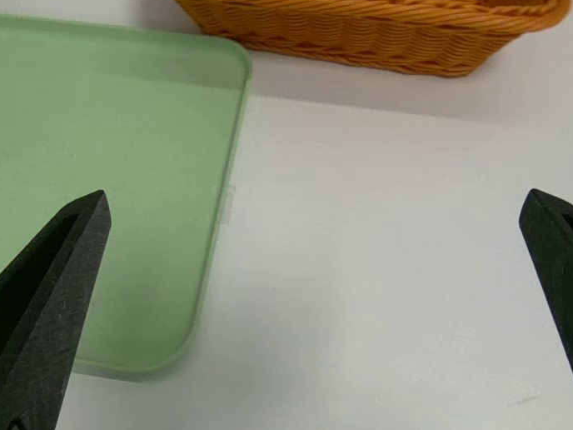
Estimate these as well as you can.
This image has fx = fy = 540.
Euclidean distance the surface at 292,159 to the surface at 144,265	12.9 cm
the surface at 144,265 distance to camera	34.7 cm
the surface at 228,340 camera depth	32.8 cm
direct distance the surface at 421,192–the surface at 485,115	9.0 cm
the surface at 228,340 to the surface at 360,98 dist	21.2 cm
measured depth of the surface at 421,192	38.2 cm
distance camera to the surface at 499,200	38.1 cm
